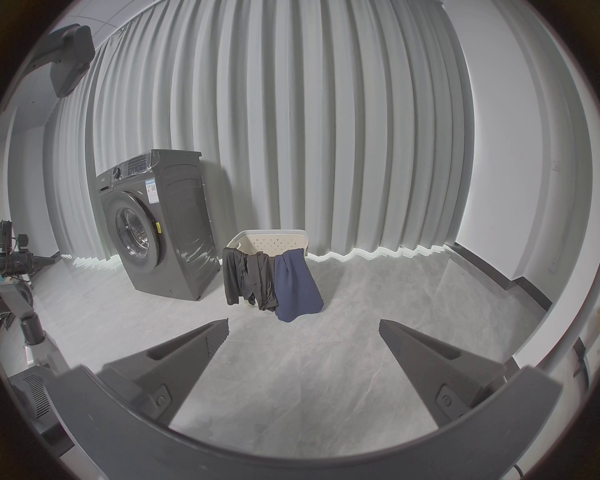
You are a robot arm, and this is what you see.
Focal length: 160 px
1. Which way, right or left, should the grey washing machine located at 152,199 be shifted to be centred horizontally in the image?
Right
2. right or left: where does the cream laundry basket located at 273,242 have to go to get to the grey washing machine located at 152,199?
Left
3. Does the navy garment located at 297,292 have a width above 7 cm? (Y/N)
Y
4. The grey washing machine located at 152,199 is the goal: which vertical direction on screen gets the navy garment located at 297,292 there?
Up
